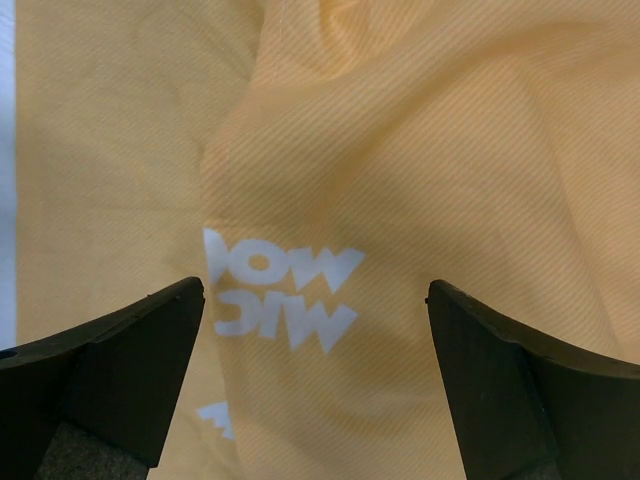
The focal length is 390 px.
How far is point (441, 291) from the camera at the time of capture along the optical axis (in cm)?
13.3

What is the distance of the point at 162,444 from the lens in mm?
116

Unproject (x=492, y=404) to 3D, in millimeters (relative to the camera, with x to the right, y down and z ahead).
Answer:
(38, 39, 91)

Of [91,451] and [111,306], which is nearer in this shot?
[91,451]

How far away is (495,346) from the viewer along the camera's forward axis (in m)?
0.089

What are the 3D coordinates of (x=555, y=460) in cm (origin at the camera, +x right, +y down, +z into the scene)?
(4.0, 3.9, 6.9)

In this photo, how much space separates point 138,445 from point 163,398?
16mm

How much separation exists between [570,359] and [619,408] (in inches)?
0.93

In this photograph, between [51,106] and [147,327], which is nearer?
[147,327]

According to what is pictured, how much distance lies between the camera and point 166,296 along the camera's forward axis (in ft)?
0.390

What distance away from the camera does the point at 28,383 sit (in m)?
0.064

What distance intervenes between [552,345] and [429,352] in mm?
87

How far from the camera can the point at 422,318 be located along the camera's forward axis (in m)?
0.165

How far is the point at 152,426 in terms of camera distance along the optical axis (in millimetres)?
108

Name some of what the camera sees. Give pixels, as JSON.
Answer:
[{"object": "pillowcase", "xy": [330, 130]}]

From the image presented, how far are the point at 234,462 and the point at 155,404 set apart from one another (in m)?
0.190

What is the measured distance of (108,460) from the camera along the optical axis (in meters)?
0.088

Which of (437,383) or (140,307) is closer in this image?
(140,307)
